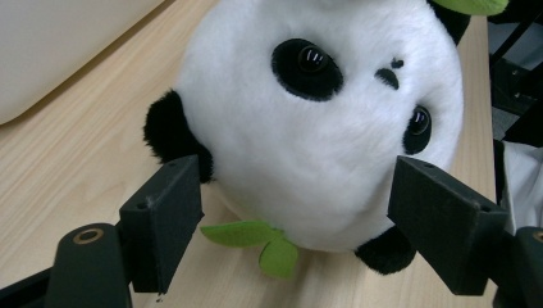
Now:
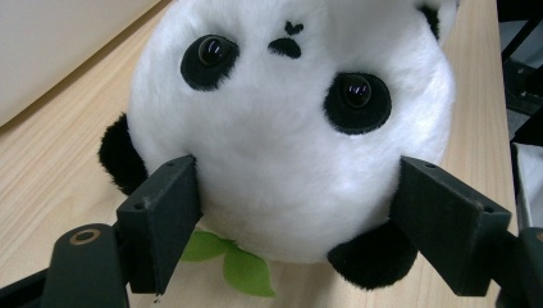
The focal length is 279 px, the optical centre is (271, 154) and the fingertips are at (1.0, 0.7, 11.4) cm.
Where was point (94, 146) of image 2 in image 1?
[104, 137]
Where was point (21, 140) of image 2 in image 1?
[35, 130]
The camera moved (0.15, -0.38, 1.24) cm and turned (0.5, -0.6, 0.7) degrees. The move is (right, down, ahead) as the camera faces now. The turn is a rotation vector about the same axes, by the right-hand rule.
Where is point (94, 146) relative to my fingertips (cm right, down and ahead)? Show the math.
Same point in image 1: (104, 137)
Lens distortion: small
With the camera's turn undone = (104, 137) rotated by (-0.5, 0.6, -0.7) degrees = (108, 142)
Disparity in x = 108 - 94 = 14 px
Pixels from centre = 108 - 271 = -163 px
Depth = (focal length · move right - pixels from centre · move ahead) / disparity = (279 · 0.15 - (-163) · 1.24) / 14 = (41.85 - (-202.12)) / 14 = 243.97 / 14 = 17.4 cm
Right of the camera ≈ -11.2 cm
Down from the camera ≈ -0.5 cm
Offset = (right, down, depth) - fingertips = (-11.2, -0.5, 17.4) - (1.0, 0.7, 11.4) = (-12.2, -1.2, 6.0) cm
Is that point where the fingertips would close? no
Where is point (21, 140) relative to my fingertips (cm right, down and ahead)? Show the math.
Same point in image 1: (35, 130)
Lens distortion: small
With the camera's turn undone = (35, 130) rotated by (-0.5, 0.6, -0.7) degrees = (40, 135)
Disparity in x = 40 - 21 = 19 px
Pixels from centre = 40 - 271 = -231 px
Depth = (focal length · move right - pixels from centre · move ahead) / disparity = (279 · 0.15 - (-231) · 1.24) / 19 = (41.85 - (-286.44)) / 19 = 328.29 / 19 = 17.3 cm
Right of the camera ≈ -15.7 cm
Down from the camera ≈ -0.9 cm
Offset = (right, down, depth) - fingertips = (-15.7, -0.9, 17.3) - (1.0, 0.7, 11.4) = (-16.7, -1.6, 5.9) cm
Is that point where the fingertips would close? no
